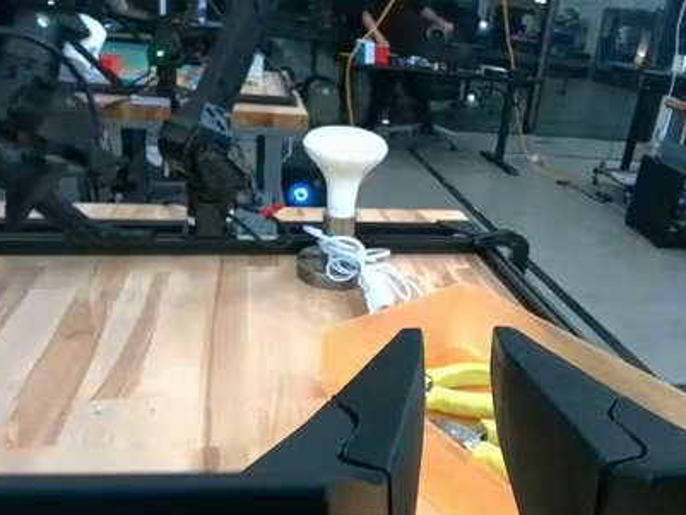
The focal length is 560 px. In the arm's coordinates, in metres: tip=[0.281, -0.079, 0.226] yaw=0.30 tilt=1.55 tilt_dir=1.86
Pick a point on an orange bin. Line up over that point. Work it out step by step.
Orange bin: pixel (457, 315)
Going straight down, the gripper lands: below the picture
Gap right in the picture ≈ 0.050 m
Gap up in the picture ≈ 0.394 m
Picture right, in the arm's axes = (cos(yaw), sin(yaw)) = (cos(0.30), sin(0.30)) = (0.955, 0.296)
Picture up, in the arm's axes = (-sin(yaw), cos(yaw)) = (-0.296, 0.955)
Move = gap right · picture right + gap up · picture up = 0.050 · (0.955, 0.296) + 0.394 · (-0.296, 0.955) = (-0.069, 0.391) m
Target = tip + move = (0.281, -0.079) + (-0.069, 0.391) = (0.212, 0.312) m
Distance to move = √((-0.069)² + 0.391²) = 0.397 m
Lined up to begin with (within 0.02 m)? 0.397 ≥ 0.02, so no
